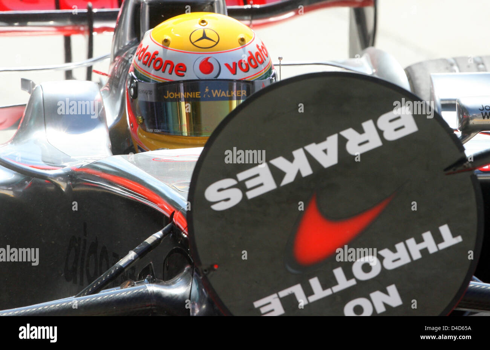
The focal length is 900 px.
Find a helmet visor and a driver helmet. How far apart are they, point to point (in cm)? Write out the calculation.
Helmet visor: pixel (188, 103), depth ~ 154.5 cm
Driver helmet: pixel (192, 78), depth ~ 156.1 cm
Difference across the image ~ 4.5 cm
Depth difference = 156.1 - 154.5 = 1.6 cm
Distance = sqrt(difference across the image**2 + depth difference**2) = sqrt(4.5**2 + 1.6**2) = 4.8 cm
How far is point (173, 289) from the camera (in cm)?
98.5
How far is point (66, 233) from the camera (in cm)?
131.9
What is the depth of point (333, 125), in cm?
87.2
